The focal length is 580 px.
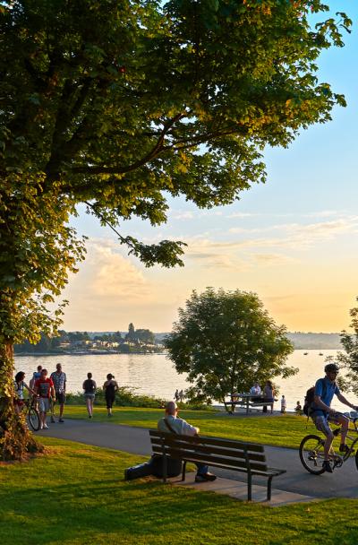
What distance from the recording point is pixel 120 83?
1164cm

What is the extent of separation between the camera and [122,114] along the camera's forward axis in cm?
1233

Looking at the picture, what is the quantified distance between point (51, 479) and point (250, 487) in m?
3.69

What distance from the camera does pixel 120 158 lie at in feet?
45.6

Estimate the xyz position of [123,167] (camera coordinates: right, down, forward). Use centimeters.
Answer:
(-126, -241, 1329)

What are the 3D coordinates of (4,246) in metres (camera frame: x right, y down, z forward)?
(-3.51, -0.53, 11.62)

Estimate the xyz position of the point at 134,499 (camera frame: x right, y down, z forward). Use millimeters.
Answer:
(-702, 3595, 9195)

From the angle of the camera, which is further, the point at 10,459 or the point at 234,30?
the point at 10,459

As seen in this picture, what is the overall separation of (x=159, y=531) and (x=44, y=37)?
999 cm

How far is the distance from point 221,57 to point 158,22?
127 inches

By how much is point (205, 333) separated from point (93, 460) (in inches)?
1458

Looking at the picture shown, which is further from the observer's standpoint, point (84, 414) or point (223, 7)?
point (84, 414)

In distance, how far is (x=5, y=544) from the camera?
6.98 m

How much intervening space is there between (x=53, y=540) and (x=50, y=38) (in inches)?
380

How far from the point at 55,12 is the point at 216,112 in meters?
3.67

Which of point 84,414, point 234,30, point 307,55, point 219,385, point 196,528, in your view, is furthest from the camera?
point 219,385

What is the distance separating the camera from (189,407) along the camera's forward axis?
1610 inches

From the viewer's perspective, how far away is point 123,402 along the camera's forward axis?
38.0m

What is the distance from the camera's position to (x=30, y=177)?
11.9 m

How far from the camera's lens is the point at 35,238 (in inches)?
468

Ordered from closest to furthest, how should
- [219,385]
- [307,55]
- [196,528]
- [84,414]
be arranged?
[196,528], [307,55], [84,414], [219,385]

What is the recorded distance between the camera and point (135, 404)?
37.6m

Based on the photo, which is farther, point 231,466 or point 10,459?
point 10,459
